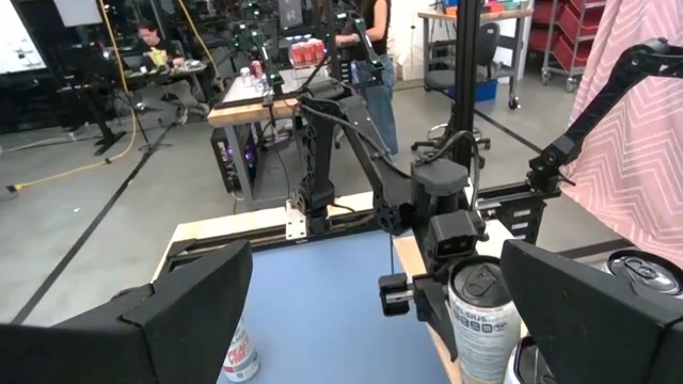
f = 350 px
Operator: Going 30 cm along the direction the fingers point: short of the can located at (487, 320) still? Write 1 for yes and 0 for no.
Robot: 0
Operator: For alignment with the canned beverage located at (632, 265), what lateral step should the arm take? I need it in centimeters.
Robot: 23.9 cm to the right
Operator: In the direction the gripper is pointing, how far off is the canned beverage located at (632, 265)? I need it in centimeters.
Robot: 16.4 cm
Operator: If I wanted my jaws lined up with the can located at (487, 320), how far would I slide sideways? I need it in centimeters.
Robot: 10.8 cm to the right
